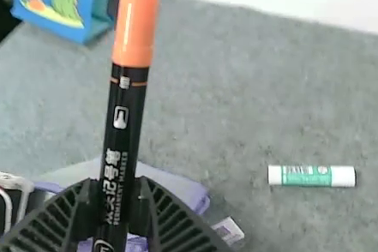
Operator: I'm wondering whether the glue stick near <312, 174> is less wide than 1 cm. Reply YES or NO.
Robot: NO
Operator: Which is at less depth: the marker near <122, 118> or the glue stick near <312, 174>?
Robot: the marker
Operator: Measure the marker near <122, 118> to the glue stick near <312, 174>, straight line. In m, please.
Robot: 0.347 m
